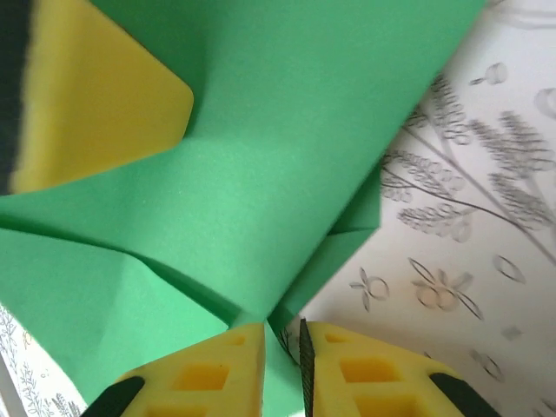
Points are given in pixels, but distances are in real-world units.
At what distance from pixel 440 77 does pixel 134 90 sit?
71mm

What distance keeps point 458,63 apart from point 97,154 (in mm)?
84

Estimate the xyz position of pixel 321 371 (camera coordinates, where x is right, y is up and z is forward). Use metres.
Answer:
(0.008, -0.031, 0.064)

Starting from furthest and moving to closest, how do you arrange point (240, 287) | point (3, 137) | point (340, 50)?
point (240, 287), point (340, 50), point (3, 137)

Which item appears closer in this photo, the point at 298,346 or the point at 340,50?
the point at 340,50

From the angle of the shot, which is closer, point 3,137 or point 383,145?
point 3,137

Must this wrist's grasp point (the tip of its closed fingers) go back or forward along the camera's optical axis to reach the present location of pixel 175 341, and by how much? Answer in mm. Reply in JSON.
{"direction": "forward", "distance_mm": 24}

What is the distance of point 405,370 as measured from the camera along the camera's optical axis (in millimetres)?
64

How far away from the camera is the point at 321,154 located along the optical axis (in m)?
0.087

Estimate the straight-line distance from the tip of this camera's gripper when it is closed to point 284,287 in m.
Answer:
0.014

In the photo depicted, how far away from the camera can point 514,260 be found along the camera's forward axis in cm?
7.6

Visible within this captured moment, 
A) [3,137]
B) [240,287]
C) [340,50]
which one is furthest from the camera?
[240,287]

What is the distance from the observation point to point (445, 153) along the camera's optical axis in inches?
3.26

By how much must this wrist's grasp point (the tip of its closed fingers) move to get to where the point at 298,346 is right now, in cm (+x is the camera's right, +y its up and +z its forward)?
(0.4, -0.7, 1.2)

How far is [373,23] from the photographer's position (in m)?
0.077

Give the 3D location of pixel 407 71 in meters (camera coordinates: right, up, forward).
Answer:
(0.030, 0.032, 0.078)

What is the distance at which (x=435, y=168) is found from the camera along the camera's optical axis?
0.084 meters

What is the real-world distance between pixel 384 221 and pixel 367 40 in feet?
0.147

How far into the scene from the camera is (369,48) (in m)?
0.079

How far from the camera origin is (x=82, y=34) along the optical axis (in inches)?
2.09

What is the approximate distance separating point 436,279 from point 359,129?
0.042m

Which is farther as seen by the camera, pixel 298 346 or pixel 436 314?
pixel 298 346

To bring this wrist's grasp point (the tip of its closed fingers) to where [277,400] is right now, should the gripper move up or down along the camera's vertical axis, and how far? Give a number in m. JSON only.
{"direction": "down", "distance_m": 0.025}

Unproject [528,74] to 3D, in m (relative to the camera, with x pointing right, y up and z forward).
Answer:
(0.055, 0.030, 0.074)

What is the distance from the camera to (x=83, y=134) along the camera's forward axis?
0.061 m

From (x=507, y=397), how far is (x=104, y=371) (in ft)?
0.445

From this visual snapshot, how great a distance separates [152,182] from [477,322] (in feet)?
0.311
